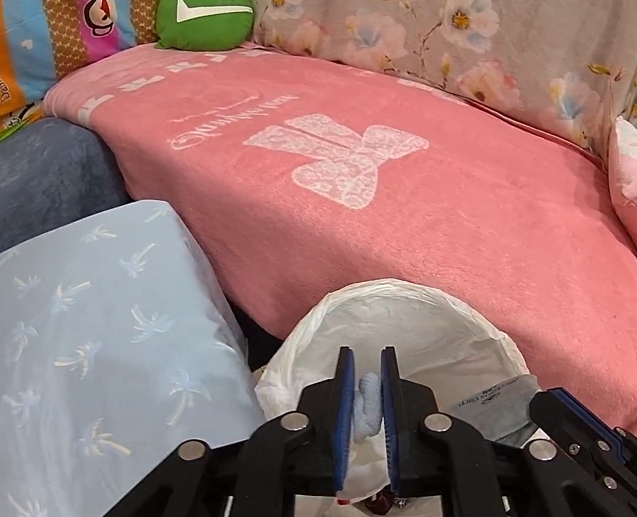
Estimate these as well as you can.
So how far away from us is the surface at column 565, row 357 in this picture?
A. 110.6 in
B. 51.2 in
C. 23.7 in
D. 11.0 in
D
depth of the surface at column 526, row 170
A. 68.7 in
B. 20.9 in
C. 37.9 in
B
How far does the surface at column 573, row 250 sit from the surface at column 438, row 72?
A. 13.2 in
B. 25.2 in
B
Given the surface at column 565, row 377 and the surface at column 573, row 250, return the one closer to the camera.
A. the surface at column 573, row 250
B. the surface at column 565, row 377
B
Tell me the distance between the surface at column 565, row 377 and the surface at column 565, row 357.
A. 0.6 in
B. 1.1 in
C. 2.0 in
B
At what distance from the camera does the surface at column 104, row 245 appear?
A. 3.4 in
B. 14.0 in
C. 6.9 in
B
